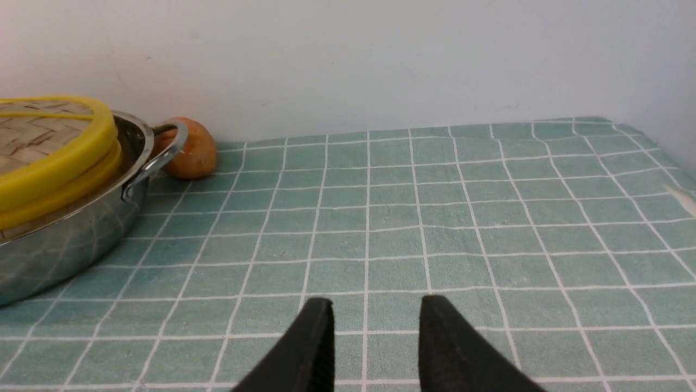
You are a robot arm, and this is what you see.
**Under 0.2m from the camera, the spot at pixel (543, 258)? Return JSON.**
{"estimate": false}

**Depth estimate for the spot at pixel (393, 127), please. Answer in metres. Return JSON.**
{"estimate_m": 0.592}

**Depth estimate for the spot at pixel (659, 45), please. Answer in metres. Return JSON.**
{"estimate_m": 0.530}

